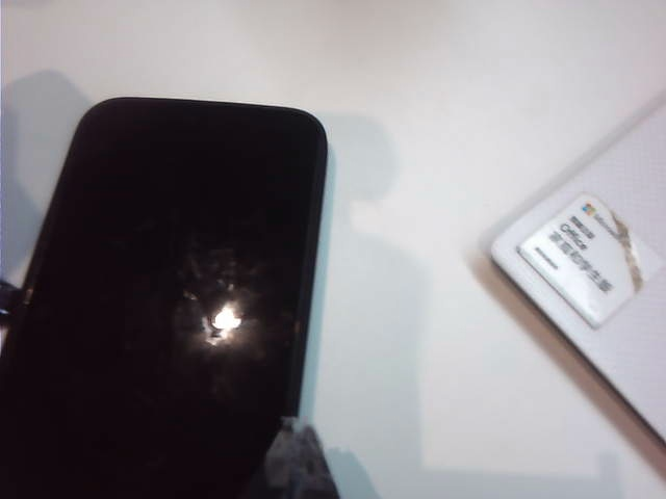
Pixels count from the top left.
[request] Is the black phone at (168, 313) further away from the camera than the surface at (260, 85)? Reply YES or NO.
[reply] NO
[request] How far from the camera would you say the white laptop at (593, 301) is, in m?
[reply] 0.130 metres
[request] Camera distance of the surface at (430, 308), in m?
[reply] 0.138 metres
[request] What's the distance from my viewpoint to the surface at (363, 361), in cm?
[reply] 13.3 centimetres
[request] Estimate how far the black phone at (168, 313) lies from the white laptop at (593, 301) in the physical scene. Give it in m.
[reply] 0.116 metres
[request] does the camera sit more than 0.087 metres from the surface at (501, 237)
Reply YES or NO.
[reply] YES
